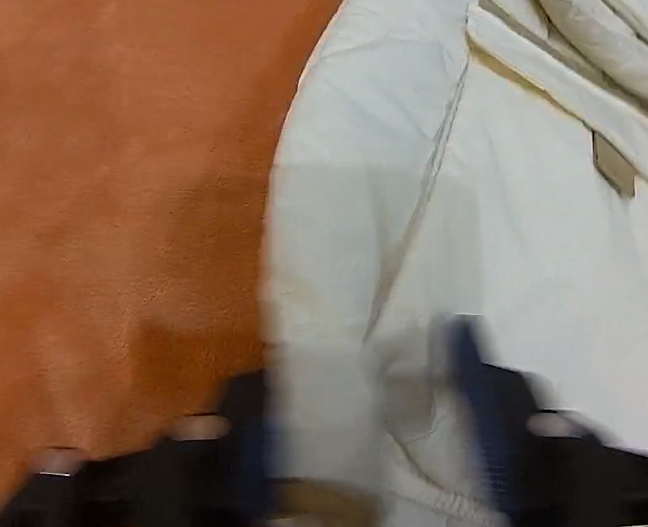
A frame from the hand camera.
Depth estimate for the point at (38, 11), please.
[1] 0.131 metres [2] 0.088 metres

[1]

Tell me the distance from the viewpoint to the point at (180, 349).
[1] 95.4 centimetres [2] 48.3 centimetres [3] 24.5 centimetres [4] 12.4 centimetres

[4]

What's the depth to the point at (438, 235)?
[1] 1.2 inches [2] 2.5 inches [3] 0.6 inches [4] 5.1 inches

[4]

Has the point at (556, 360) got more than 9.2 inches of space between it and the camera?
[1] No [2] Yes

[1]

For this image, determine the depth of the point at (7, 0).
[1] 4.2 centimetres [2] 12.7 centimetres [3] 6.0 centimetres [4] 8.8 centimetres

[2]

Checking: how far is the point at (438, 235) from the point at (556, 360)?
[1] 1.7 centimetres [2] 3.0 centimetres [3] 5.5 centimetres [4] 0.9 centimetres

[3]

